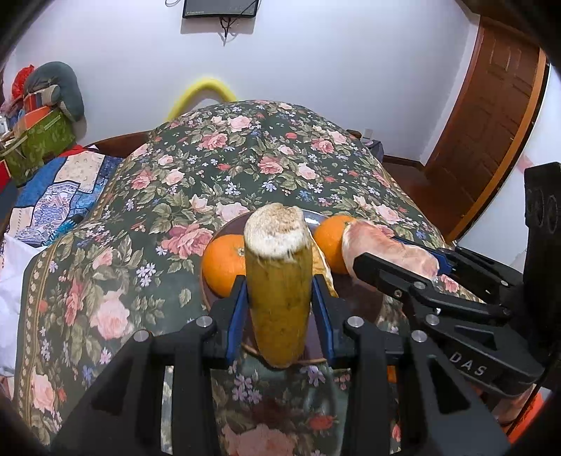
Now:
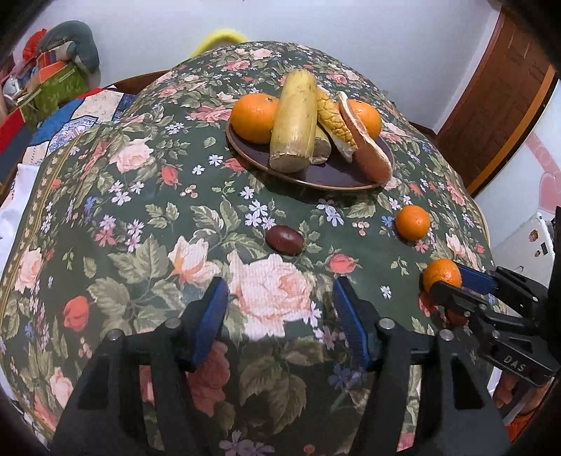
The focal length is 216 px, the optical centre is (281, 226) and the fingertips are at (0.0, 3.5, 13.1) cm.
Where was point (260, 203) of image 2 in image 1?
[244, 377]
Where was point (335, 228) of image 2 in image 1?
[316, 388]
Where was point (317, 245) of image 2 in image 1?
[299, 408]
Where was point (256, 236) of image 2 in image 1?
[244, 410]
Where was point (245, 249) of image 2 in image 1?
[235, 423]
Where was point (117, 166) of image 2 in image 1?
[100, 331]
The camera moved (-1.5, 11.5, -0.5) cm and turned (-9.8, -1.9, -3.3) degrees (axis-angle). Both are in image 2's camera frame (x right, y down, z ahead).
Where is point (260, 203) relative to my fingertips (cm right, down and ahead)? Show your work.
In image 1: (244, 377)
Lens distortion: too large to triangulate
Depth ≈ 17.0 cm
Right of the camera = (x - centre x) * depth / focal length = (260 - 281) * 17.0 / 216 = -1.7 cm
Down from the camera = (y - centre y) * depth / focal length = (203 - 226) * 17.0 / 216 = -1.8 cm
Offset = (right, down, depth) - fingertips = (-1.7, -1.8, 17.0) - (0.0, 3.5, 13.1) = (-1.7, -5.3, 3.9) cm
Between the fingers? no
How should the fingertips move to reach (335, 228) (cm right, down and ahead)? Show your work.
In image 1: (316, 388)
Lens distortion: too large to triangulate
Depth ≈ 17.3 cm
Right of the camera = (x - centre x) * depth / focal length = (335 - 281) * 17.3 / 216 = 4.3 cm
Down from the camera = (y - centre y) * depth / focal length = (228 - 226) * 17.3 / 216 = 0.2 cm
Offset = (right, down, depth) - fingertips = (4.3, 0.2, 17.3) - (0.0, 3.5, 13.1) = (4.3, -3.3, 4.2) cm
Between the fingers? no
